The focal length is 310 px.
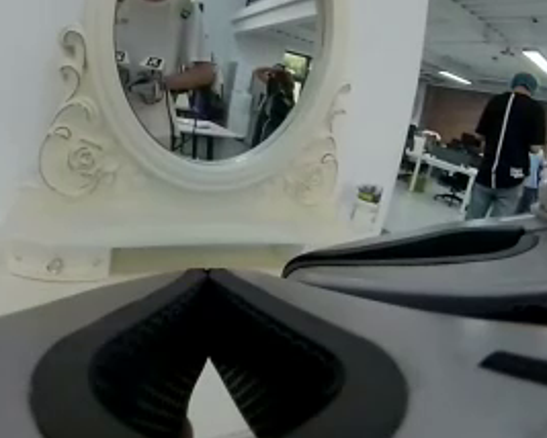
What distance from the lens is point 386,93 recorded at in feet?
2.586

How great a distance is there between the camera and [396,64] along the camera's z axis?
30.65 inches

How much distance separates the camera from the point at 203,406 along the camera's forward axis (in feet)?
1.192

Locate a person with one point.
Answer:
(511, 142)

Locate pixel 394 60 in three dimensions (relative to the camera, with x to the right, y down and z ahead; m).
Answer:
(0.351, -0.412, 0.768)

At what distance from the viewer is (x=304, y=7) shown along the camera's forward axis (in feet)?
1.947

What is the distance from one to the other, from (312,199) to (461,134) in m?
6.303

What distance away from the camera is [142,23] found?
434 mm

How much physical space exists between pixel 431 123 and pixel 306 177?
6.448 m

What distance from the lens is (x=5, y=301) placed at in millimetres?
363

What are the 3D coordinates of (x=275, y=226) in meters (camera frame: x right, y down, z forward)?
(0.005, 0.016, 0.676)

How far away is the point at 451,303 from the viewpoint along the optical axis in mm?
87

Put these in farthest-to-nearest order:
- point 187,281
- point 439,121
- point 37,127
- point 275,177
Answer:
point 439,121, point 275,177, point 37,127, point 187,281

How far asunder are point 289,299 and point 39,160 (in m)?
0.541

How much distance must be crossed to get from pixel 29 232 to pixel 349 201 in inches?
28.36

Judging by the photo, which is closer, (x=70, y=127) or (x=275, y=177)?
(x=70, y=127)

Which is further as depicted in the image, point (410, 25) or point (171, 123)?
point (410, 25)

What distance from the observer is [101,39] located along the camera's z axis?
0.392m
